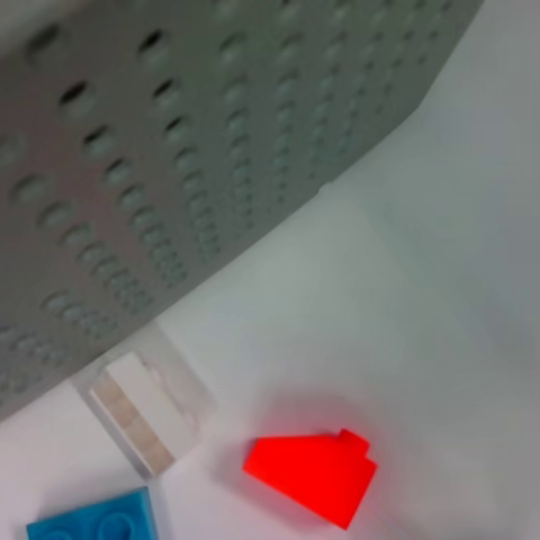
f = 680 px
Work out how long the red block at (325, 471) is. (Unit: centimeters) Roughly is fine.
~3 cm
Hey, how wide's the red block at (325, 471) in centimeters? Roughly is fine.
~2 cm
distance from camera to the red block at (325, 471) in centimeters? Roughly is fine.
~18 cm
